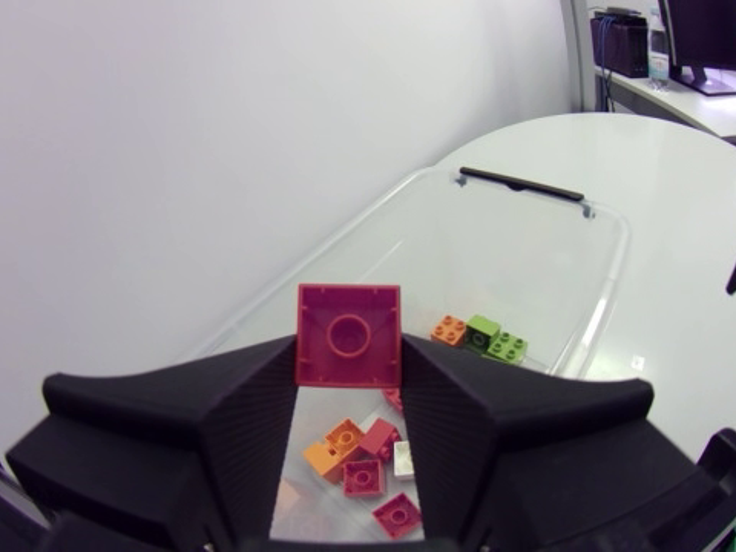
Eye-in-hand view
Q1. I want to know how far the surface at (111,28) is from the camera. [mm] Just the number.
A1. 230

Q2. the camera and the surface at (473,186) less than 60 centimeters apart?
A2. Yes

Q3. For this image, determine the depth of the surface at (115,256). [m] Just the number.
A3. 0.335

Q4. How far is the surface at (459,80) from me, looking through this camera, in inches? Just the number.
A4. 26.1

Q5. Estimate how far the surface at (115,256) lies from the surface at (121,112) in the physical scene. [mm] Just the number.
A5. 171

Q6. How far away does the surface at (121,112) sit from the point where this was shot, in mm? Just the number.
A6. 286

